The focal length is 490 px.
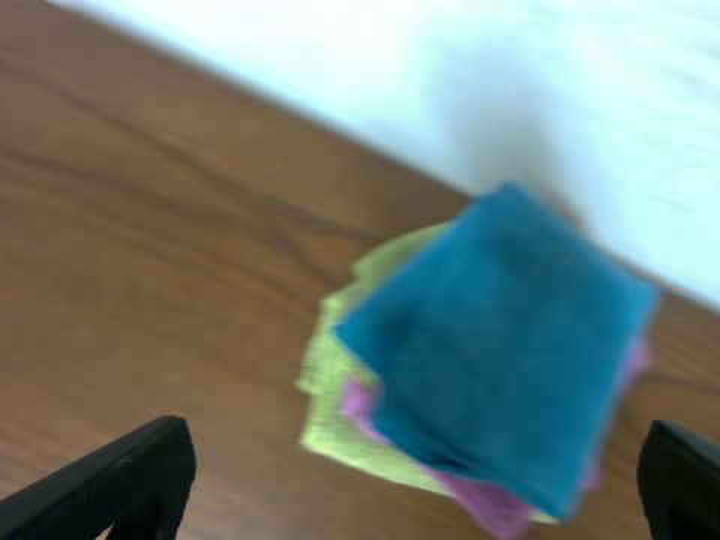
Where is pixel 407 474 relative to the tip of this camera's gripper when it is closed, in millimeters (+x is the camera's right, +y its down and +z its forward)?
(20, 92, 202)

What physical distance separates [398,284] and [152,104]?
0.931 ft

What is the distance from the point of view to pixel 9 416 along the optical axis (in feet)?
1.050

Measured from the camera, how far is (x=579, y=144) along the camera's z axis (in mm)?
354

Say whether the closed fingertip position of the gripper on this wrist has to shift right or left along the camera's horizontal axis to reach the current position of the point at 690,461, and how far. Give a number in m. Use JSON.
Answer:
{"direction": "right", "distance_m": 0.044}

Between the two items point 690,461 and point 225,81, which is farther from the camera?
point 225,81

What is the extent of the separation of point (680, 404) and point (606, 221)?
159 millimetres

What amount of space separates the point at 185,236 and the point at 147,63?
16.8cm

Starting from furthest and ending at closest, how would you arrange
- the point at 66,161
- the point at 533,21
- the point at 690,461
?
the point at 66,161 → the point at 533,21 → the point at 690,461

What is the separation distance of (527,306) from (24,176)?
36.9 cm

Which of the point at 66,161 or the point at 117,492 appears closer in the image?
the point at 117,492

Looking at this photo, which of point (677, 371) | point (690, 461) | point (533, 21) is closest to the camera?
point (690, 461)

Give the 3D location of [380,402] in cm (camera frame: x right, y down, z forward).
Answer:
(1.0, 6.3, 23.3)

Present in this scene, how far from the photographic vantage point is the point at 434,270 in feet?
0.851

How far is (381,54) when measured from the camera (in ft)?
1.230

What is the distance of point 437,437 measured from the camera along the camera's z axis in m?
0.226

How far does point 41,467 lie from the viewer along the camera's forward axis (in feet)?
1.018

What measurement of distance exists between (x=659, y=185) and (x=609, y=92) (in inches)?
3.56

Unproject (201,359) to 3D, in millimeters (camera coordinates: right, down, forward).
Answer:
(-105, 60, 340)

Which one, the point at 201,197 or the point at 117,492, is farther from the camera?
the point at 201,197

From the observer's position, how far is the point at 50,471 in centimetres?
31.0

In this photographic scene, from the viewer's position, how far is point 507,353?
0.809 ft

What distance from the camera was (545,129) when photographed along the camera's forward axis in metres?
0.357

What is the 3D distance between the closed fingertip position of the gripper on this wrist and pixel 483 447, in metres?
0.151

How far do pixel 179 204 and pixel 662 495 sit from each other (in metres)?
0.366

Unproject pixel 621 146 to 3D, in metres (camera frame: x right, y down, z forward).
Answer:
(0.191, -0.090, 0.337)

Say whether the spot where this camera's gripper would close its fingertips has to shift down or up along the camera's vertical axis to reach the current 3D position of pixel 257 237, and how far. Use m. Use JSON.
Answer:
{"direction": "up", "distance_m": 0.058}
